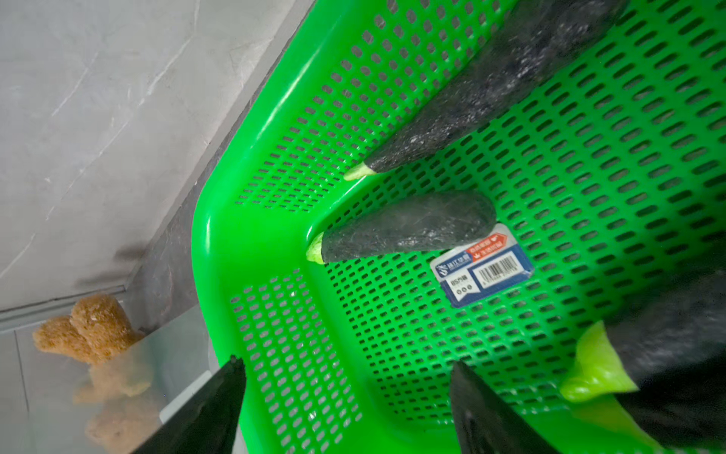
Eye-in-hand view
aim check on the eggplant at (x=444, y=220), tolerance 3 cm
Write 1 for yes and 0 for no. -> 0
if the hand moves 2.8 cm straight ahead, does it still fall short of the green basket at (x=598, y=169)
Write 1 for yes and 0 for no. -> 1
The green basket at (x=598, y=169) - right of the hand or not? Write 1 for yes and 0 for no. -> 1
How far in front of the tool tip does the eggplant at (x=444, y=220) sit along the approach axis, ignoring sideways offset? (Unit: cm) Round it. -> About 7 cm.
